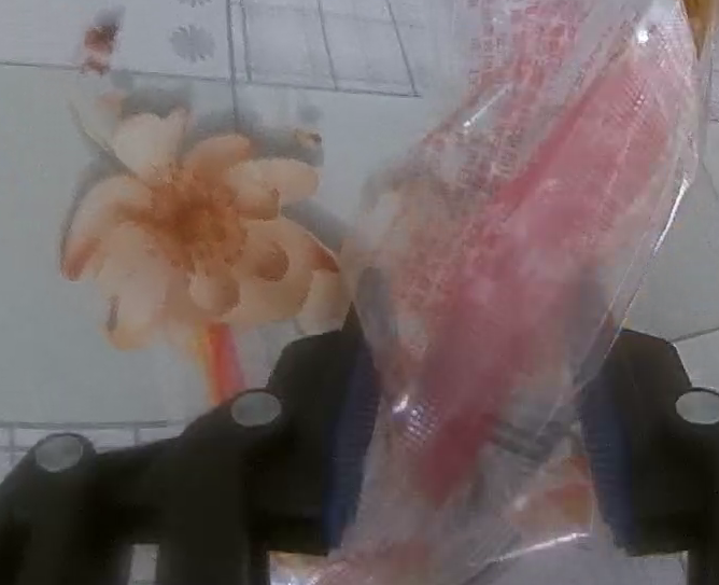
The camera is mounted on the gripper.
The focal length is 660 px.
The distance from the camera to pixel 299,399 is 8.9 cm.
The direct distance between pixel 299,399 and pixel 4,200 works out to 10.5 cm.
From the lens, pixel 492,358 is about 9.4 cm away.
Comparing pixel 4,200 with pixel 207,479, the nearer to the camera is pixel 207,479.
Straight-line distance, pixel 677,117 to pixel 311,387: 6.9 cm.
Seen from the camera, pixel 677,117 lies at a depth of 9.3 cm.
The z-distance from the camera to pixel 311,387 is 9.2 cm.
